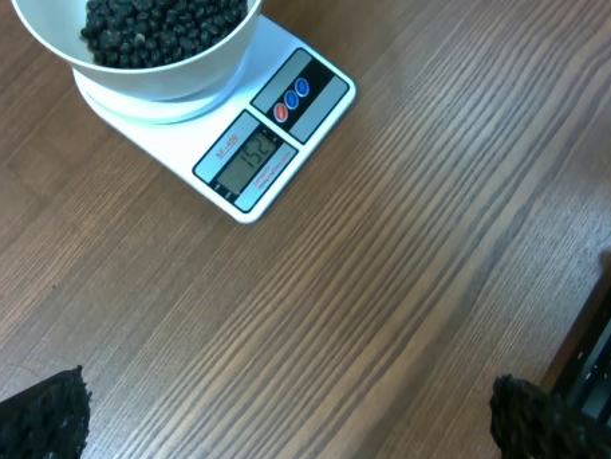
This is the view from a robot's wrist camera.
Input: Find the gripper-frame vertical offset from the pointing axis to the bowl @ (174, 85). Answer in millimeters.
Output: You'd move 40mm up.
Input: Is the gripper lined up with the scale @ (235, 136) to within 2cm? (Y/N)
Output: N.
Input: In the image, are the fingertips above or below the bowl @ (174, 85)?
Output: The fingertips appear below the bowl @ (174, 85) in the image.
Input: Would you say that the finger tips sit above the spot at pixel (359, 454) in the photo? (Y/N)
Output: Y.
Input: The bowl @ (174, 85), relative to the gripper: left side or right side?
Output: Left for the bowl @ (174, 85).
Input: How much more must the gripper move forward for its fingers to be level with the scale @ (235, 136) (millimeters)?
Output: 269mm along the approach axis.
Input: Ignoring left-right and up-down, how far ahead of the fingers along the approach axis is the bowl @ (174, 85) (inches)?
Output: Something like 9.0in.
